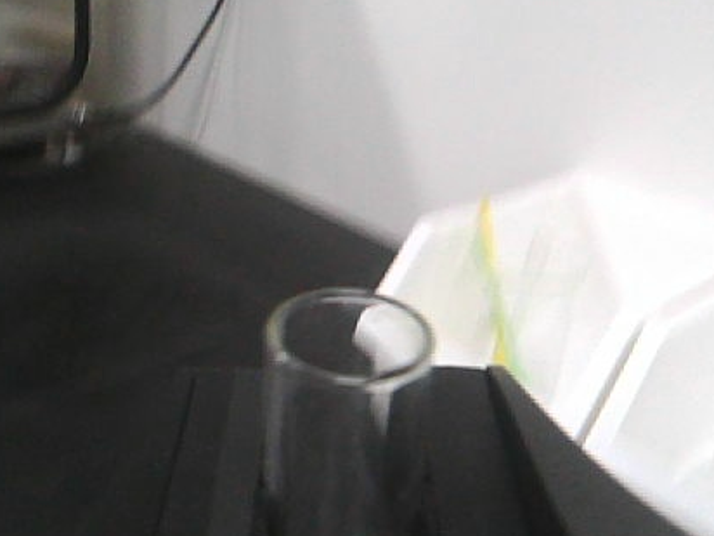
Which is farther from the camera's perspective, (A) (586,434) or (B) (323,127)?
(B) (323,127)

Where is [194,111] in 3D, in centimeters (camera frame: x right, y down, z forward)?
(-19.3, -18.6, 101.2)

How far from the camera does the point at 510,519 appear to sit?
0.289 feet

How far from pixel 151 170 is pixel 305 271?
28.6 cm

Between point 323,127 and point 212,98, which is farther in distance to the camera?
point 212,98

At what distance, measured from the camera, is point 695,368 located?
19.52 inches

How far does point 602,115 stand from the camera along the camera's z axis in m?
0.661

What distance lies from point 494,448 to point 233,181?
88.5 cm

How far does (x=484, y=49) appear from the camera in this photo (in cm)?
72.2

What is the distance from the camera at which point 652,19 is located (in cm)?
61.9

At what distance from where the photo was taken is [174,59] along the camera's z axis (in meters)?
1.004

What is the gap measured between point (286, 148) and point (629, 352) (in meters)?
0.525

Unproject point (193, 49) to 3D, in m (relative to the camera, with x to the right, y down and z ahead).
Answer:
(-0.189, -0.253, 0.977)

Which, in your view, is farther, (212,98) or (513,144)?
(212,98)

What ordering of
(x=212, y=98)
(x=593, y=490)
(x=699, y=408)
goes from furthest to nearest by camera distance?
(x=212, y=98)
(x=699, y=408)
(x=593, y=490)

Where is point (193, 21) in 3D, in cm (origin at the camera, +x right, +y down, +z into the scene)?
(-18.7, -28.2, 96.4)

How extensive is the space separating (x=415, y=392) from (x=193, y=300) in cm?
63.7

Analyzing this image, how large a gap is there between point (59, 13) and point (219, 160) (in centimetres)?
23.7

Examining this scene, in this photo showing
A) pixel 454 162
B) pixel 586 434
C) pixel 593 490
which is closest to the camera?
pixel 593 490

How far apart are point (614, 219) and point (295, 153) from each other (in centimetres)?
36.7

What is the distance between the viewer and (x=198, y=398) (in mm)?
105

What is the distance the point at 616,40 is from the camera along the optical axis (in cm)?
64.1

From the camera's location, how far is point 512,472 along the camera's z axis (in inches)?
3.72
